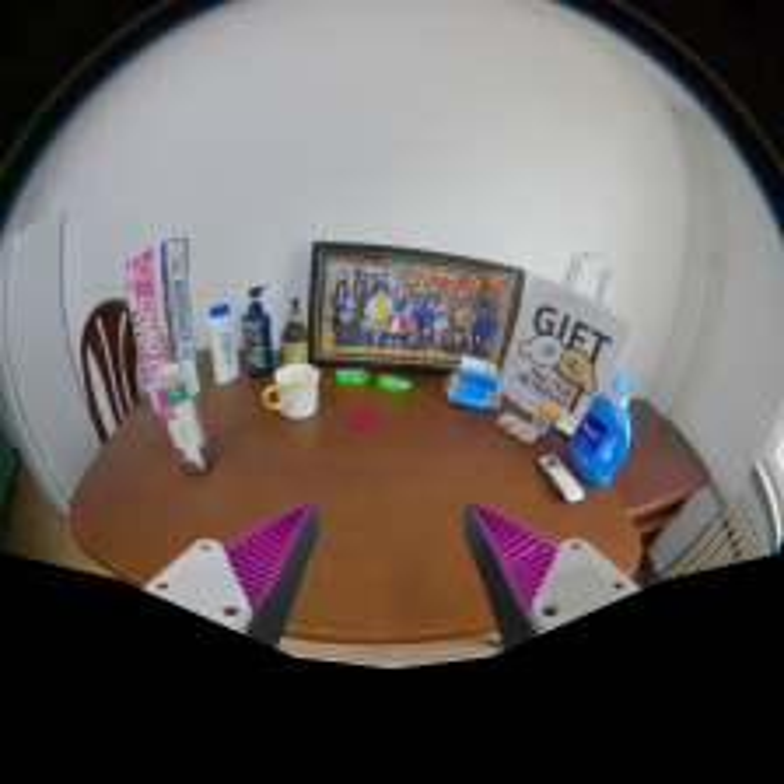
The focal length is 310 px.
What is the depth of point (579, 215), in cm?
75.3
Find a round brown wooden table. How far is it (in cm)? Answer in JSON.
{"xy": [369, 491], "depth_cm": 49.9}
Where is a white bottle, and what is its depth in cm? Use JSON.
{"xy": [222, 344], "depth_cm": 66.5}
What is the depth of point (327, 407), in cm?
68.9
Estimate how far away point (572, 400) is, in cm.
66.3
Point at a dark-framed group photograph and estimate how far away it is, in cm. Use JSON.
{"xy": [414, 306], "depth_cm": 81.3}
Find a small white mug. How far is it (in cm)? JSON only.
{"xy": [295, 390], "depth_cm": 59.1}
